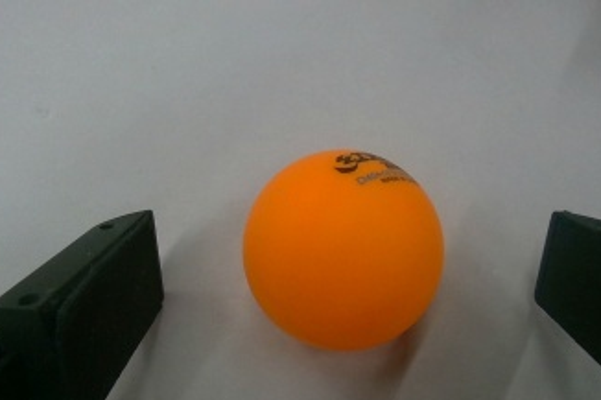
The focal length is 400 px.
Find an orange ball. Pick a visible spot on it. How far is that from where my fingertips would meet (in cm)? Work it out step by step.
Where the fingertips would meet: at (341, 228), depth ≈ 11.2 cm
Orange ball: at (343, 251), depth ≈ 6.6 cm
Ahead = object depth - fingertip depth = 6.6 - 11.2 = -4.6 cm
Right of the fingertips ≈ -0.4 cm
Down from the fingertips ≈ 0.3 cm
Straight-line distance = sqrt(ahead^2 + right^2 + down^2) = sqrt((-4.6)^2 + (-0.4)^2 + 0.3^2) = 4.6 cm
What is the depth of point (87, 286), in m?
0.061
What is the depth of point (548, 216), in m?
0.112
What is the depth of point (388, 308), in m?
0.069
